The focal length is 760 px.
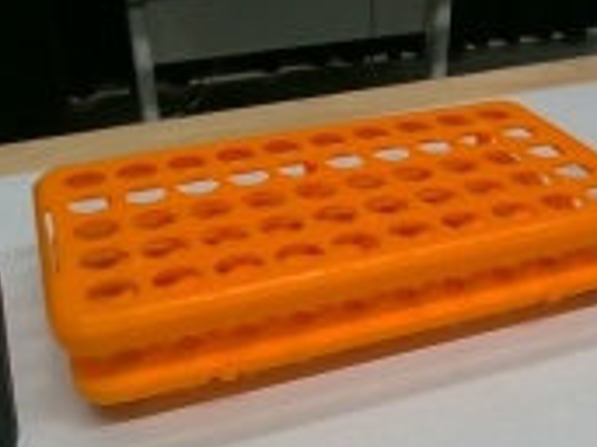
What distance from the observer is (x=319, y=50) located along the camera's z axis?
241.0cm

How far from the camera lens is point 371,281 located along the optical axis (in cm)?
27.4

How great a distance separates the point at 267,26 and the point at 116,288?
1684 mm

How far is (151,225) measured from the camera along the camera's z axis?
311mm

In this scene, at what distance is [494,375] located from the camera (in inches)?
11.34

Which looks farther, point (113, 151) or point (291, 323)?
point (113, 151)

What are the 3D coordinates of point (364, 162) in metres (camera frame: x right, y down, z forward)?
(0.030, -0.027, 0.345)

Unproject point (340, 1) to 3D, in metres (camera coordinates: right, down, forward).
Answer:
(0.104, -0.546, 1.914)

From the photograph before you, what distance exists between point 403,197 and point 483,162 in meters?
0.05

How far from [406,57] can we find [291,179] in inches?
88.62

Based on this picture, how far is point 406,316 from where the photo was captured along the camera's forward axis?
0.947 ft

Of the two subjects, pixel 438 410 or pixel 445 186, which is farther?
pixel 445 186

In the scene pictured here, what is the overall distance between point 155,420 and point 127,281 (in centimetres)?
5.2

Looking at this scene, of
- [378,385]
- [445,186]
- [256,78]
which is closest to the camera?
[378,385]

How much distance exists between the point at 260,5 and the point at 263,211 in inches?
63.87

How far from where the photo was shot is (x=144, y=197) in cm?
32.9

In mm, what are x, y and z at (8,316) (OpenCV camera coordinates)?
(-126, 41, 330)

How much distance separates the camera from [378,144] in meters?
0.36

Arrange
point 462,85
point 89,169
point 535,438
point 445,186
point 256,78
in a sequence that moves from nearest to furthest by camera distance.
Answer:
point 535,438, point 445,186, point 89,169, point 462,85, point 256,78

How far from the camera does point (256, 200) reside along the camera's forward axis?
0.32m

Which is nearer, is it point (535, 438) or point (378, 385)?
point (535, 438)

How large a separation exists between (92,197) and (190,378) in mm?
100

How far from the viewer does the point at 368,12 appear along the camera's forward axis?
6.409 ft
